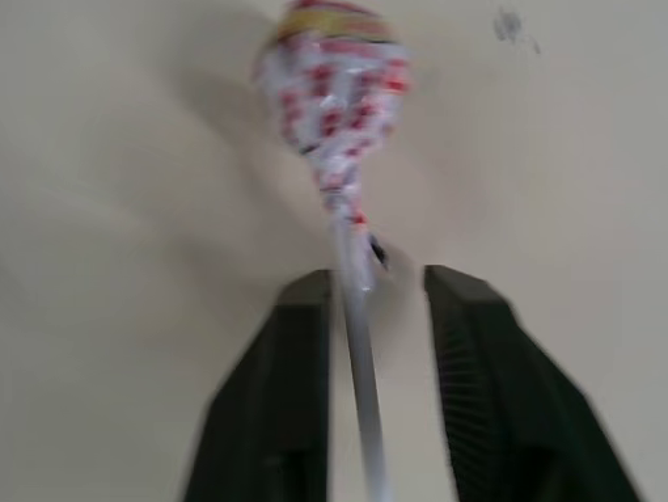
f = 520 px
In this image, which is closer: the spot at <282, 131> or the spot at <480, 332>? The spot at <480, 332>
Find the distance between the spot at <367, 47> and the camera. 8.5 centimeters
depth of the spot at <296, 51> 8.6 centimeters
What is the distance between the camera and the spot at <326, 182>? 9.5 centimeters
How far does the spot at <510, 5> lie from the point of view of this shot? 11.1 centimeters
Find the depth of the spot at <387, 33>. 8.9 centimeters
